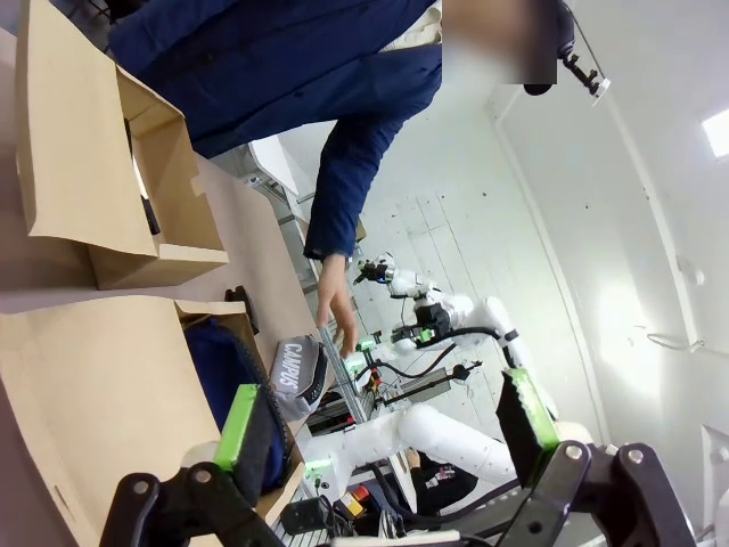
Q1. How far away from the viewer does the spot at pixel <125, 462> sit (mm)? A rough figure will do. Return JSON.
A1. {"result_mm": 217}

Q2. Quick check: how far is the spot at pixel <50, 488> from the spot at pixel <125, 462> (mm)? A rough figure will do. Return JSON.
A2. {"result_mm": 63}

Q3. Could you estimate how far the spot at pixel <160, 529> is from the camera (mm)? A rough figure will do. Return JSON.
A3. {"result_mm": 79}

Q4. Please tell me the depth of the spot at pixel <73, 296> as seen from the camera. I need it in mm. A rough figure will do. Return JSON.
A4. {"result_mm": 324}

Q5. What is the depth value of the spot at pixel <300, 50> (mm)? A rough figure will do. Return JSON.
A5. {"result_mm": 611}

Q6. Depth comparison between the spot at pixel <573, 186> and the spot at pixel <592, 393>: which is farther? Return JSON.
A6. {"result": "spot at pixel <592, 393>"}

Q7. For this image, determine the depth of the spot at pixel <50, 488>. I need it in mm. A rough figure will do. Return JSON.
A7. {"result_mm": 156}

